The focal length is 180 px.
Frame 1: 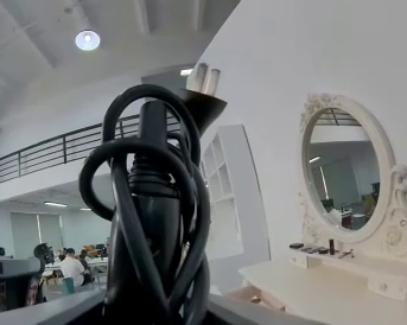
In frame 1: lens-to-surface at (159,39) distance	4.7m
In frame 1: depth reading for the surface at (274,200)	1.5m
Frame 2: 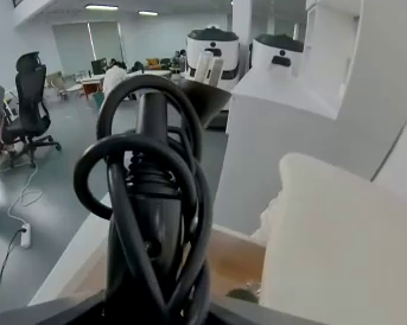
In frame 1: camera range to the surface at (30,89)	3.8m
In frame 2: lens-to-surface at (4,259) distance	0.6m
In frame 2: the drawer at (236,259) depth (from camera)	0.3m
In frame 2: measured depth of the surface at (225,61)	1.9m
